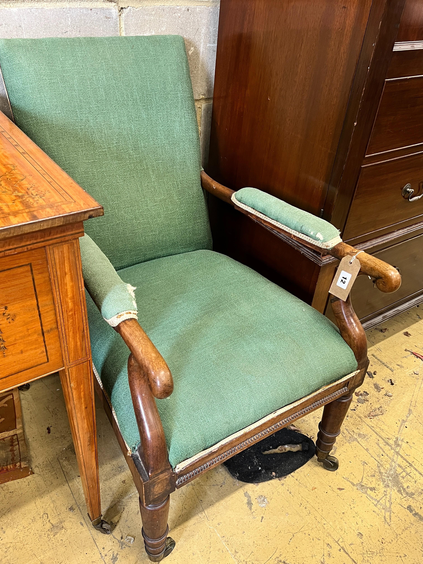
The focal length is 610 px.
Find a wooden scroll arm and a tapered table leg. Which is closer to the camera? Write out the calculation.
Wooden scroll arm: at (339, 251), depth ≈ 125.3 cm
Tapered table leg: at (77, 367), depth ≈ 107.7 cm
Compare the depths: 107.7 < 125.3
Closer to the camera: tapered table leg
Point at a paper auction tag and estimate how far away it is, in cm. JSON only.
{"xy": [345, 277], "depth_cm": 124.1}
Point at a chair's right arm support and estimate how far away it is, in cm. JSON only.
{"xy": [140, 356], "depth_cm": 98.5}
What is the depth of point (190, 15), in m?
1.538
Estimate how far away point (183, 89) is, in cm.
147.4
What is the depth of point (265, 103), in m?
1.460
